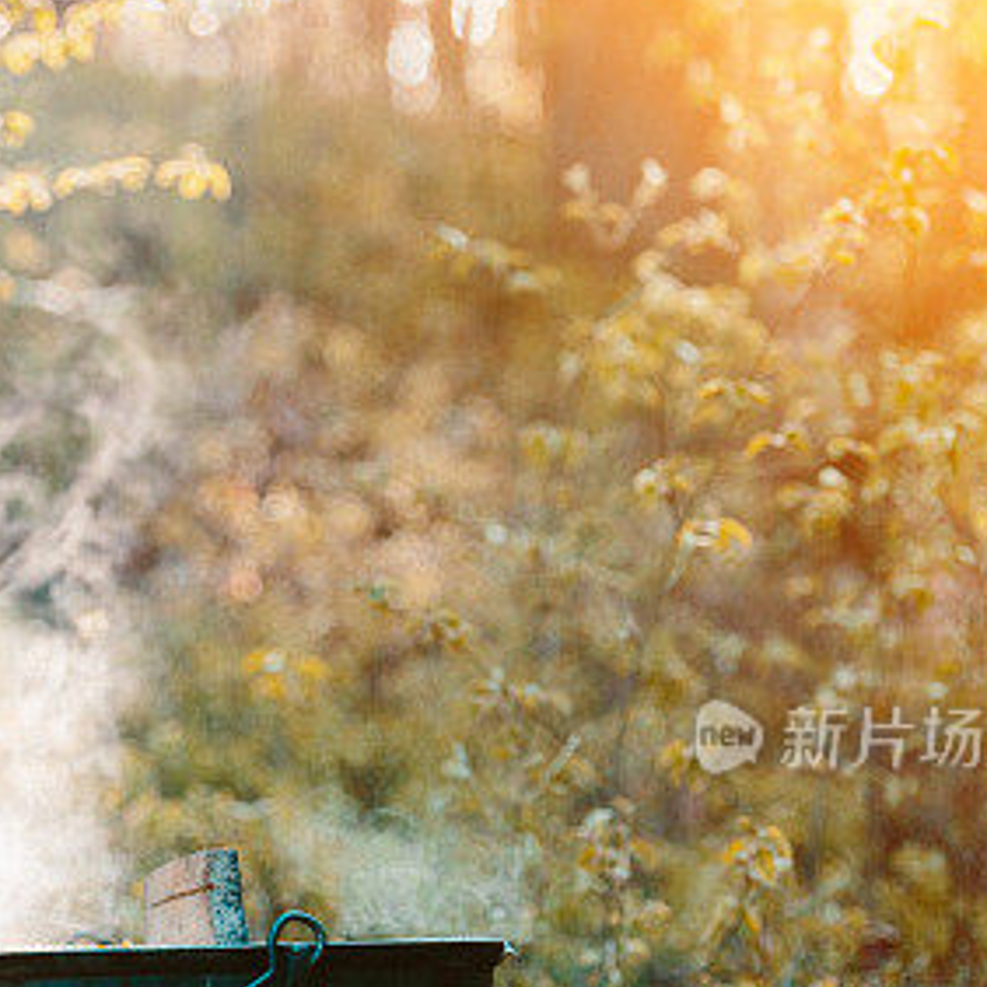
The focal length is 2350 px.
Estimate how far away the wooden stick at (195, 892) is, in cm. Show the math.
Endpoints: (142, 899), (243, 899)
Real span ≈ 15.3 cm
Apparent span = 243 - 142 = 101 px
Distance from the camera = focal length * real span / apparent span = 2350 * 15.3 / 101 = 356.0 cm
